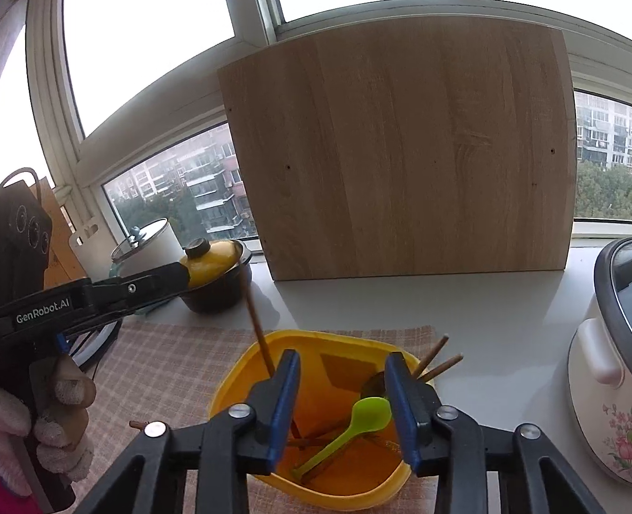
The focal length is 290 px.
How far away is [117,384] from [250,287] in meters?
0.341

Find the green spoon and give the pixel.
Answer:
(353,429)

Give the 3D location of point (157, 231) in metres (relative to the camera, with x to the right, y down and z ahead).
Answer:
(-0.354, -0.062, 0.569)

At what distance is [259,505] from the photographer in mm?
212

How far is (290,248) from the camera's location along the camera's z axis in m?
0.515

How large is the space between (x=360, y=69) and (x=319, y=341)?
0.361 meters

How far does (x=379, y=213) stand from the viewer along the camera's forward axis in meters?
0.436

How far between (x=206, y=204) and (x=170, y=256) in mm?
169

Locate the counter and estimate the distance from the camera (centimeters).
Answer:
(500,312), 34.6 centimeters

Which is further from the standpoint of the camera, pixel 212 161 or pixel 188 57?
pixel 212 161

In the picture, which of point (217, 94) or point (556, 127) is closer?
point (556, 127)

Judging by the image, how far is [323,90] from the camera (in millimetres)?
370

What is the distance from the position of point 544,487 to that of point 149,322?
68.4 centimetres

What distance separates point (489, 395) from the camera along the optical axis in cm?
25.3

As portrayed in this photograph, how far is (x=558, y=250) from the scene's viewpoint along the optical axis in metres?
0.357

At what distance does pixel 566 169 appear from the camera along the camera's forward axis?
0.298 meters

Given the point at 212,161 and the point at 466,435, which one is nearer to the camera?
the point at 466,435

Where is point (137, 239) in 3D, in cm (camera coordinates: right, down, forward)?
(-41.7, -4.8, 57.4)

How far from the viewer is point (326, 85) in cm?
36.5
